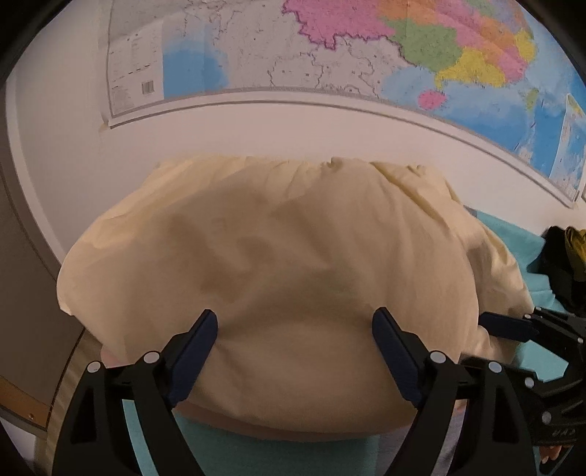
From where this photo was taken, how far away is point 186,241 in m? 0.136 m
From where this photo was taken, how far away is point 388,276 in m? 0.113 m
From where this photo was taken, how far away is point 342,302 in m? 0.107 m
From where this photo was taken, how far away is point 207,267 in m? 0.125 m
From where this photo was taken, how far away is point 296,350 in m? 0.096 m
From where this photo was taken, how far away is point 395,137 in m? 0.226 m
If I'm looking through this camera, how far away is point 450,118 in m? 0.188 m
